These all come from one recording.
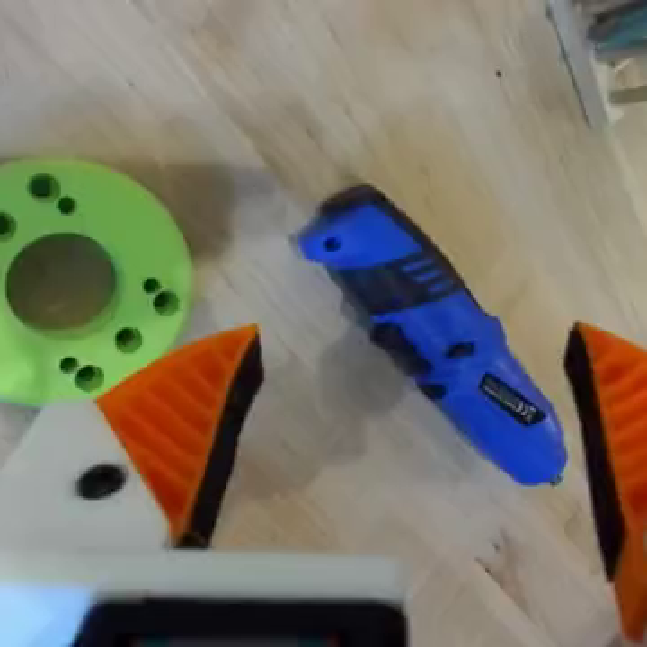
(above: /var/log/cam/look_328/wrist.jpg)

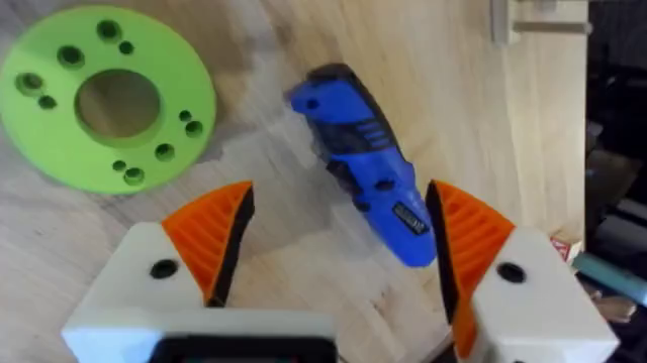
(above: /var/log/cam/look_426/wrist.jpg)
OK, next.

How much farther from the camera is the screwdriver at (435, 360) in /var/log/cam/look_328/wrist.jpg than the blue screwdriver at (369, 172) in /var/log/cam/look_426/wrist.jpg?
0.057 m
